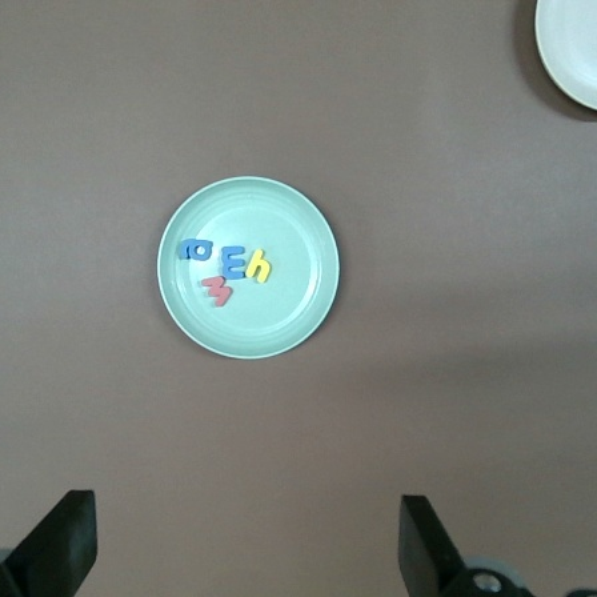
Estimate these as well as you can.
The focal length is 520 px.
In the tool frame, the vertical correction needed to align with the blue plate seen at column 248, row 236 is 0.125 m up.
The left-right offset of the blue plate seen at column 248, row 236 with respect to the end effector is 0.027 m to the left.
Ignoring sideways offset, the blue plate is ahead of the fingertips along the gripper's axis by 0.431 m.
